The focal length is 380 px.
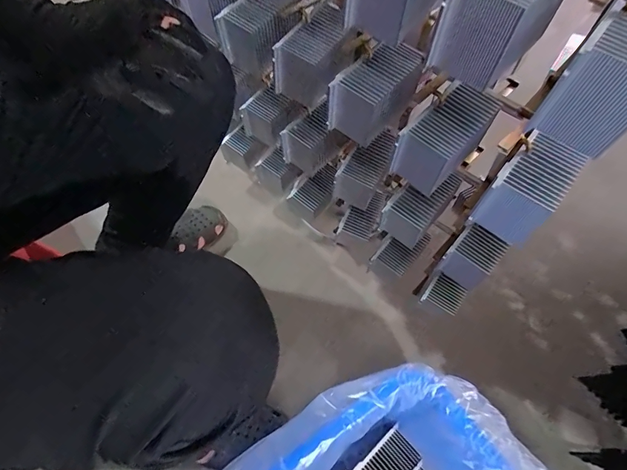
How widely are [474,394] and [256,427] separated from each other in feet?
1.129

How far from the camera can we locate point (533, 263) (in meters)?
0.780

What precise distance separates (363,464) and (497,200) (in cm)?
40.8

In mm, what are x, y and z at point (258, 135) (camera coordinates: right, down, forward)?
(-90, -164, 622)

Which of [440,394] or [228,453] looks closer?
[440,394]

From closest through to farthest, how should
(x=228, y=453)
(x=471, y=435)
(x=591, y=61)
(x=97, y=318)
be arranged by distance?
(x=591, y=61)
(x=97, y=318)
(x=471, y=435)
(x=228, y=453)

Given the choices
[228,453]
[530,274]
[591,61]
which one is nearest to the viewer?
[591,61]

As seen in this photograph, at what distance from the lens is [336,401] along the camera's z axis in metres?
0.413

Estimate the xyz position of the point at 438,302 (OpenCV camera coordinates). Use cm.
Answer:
(18.9, 10.2, 57.3)

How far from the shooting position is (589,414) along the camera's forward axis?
0.613 metres

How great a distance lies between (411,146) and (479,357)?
0.509 meters

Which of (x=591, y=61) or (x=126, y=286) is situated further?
(x=126, y=286)

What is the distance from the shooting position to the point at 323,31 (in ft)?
1.396

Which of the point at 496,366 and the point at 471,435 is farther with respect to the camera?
the point at 496,366

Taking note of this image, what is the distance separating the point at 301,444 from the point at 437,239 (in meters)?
0.539

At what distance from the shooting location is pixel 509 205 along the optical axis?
1.086ft

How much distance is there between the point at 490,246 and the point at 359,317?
34.4 centimetres

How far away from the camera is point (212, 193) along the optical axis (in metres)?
0.848

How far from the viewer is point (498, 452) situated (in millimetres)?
370

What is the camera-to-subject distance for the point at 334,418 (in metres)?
0.395

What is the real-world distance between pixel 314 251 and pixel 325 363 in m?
0.238

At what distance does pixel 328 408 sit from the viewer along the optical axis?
1.351 feet

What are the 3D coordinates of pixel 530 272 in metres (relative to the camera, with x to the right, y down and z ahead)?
(0.439, 0.076, 0.767)
